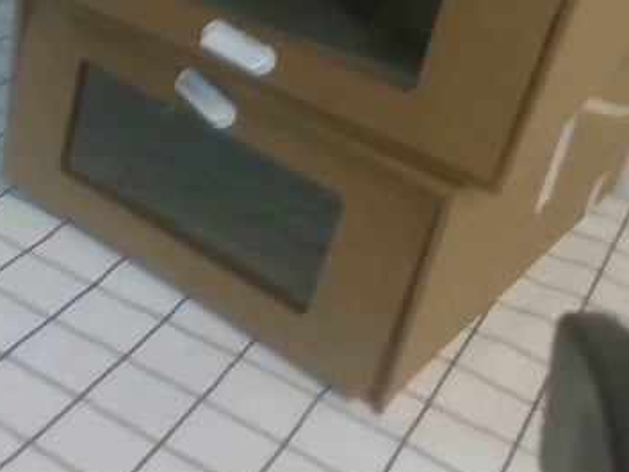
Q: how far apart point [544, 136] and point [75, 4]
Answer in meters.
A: 0.257 m
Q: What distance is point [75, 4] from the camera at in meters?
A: 0.574 m
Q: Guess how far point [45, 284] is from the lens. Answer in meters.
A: 0.601 m
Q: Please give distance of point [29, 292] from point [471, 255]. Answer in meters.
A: 0.241 m
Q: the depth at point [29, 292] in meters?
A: 0.592 m
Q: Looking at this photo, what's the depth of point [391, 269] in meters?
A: 0.529 m
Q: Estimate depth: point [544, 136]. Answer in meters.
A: 0.513 m
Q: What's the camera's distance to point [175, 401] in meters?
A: 0.547 m
